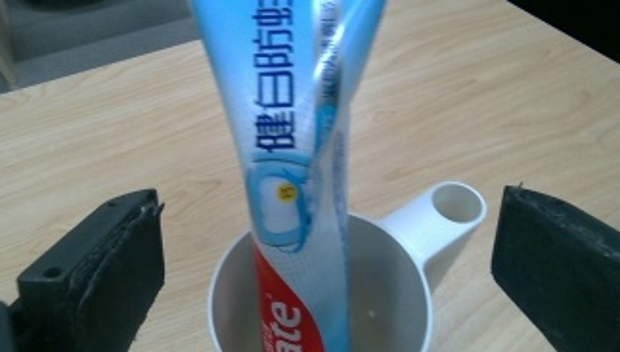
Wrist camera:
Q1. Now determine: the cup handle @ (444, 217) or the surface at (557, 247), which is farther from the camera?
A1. The cup handle @ (444, 217), by depth.

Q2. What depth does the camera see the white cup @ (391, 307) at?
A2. Roughly 17.1 centimetres.

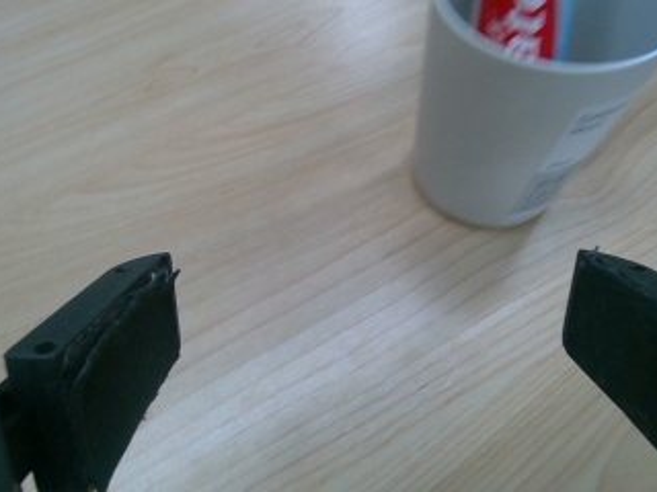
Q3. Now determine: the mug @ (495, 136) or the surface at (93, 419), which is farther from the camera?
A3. The mug @ (495, 136), by depth.

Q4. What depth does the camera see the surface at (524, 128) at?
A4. Roughly 14.3 centimetres.

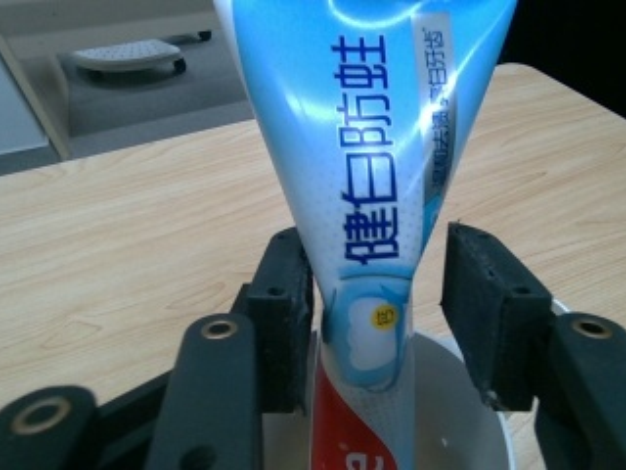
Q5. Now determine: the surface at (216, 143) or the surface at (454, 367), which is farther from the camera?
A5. The surface at (216, 143), by depth.

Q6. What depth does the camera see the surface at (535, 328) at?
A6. Roughly 6.9 centimetres.

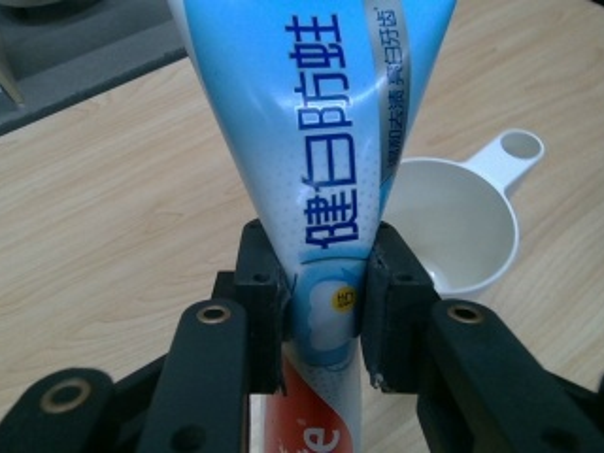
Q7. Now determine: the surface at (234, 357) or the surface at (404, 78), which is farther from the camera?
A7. The surface at (404, 78), by depth.

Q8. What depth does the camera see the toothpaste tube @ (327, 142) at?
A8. Roughly 7.8 centimetres.

